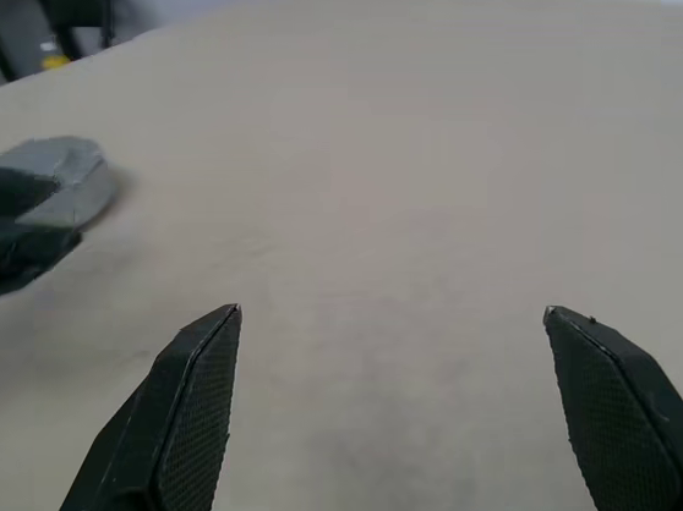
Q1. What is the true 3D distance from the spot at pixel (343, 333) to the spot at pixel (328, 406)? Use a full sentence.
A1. A straight line from the spot at pixel (343, 333) to the spot at pixel (328, 406) would be 3.7cm long.

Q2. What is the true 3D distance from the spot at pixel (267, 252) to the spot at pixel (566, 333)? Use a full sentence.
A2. A straight line from the spot at pixel (267, 252) to the spot at pixel (566, 333) would be 19.0cm long.

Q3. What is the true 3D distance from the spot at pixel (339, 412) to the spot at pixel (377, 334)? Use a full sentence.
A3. A straight line from the spot at pixel (339, 412) to the spot at pixel (377, 334) would be 4.1cm long.

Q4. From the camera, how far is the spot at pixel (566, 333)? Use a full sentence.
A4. Looking through the camera, the spot at pixel (566, 333) is about 9.6cm away.

